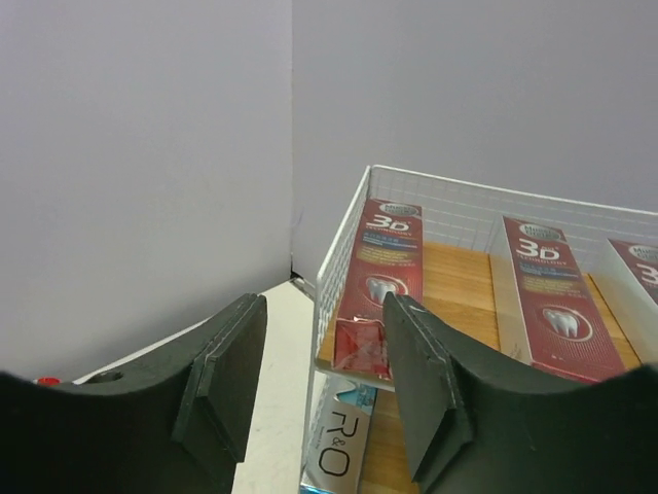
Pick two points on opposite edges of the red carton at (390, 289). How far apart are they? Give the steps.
Actual size ~ 5.1 cm
Edges: (346, 280), (421, 297)
Size in pixels = sqrt((421 - 346)**2 + (297 - 280)**2) = 77 px
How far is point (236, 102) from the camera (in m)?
0.73
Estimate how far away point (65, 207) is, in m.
0.62
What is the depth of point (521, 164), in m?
0.53
